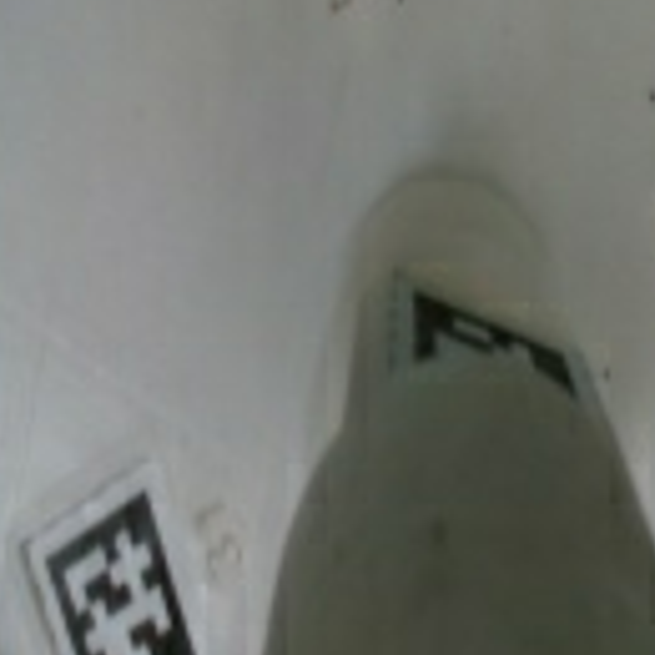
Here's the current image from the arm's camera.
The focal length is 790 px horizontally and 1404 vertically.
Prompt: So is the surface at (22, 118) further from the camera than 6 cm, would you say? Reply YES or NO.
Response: YES.

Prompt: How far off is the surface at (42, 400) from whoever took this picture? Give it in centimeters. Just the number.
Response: 14.4

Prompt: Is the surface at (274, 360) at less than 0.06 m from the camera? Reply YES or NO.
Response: NO.

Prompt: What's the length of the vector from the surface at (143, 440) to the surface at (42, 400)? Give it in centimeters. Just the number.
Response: 1.7

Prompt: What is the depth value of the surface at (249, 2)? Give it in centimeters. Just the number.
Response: 12.9

